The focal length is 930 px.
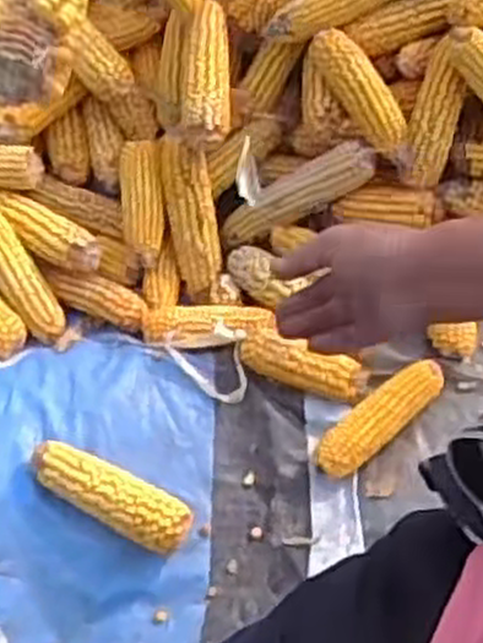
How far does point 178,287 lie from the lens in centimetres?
105.1

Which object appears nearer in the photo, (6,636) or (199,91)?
(6,636)

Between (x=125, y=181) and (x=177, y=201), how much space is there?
6.9cm

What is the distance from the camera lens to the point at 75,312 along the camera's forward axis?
1039 mm

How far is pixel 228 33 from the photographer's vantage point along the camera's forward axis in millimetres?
1050

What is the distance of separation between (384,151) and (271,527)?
0.410 m

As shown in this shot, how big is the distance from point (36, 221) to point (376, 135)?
392mm

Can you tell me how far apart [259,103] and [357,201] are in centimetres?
17.1

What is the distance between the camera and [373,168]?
999mm

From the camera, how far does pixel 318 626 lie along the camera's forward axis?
0.534 m

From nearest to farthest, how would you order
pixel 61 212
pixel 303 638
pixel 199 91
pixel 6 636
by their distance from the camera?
pixel 303 638 → pixel 6 636 → pixel 199 91 → pixel 61 212

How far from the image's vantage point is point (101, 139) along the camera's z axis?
1.081m

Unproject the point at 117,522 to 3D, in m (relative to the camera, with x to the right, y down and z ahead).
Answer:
(-0.112, 0.181, 0.869)

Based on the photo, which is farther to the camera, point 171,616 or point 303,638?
point 171,616

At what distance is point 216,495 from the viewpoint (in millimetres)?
932

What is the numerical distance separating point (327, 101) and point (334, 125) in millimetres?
33

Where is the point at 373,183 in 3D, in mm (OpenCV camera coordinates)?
(148, -156, 1022)

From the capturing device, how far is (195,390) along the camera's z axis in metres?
0.973

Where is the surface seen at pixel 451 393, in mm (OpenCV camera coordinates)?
(219, 74, 959)

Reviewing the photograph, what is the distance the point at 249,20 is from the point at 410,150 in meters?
0.240

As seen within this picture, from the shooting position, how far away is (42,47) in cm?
37.9

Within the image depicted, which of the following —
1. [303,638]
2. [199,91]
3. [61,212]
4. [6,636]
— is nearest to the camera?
[303,638]

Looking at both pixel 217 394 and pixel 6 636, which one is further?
pixel 217 394
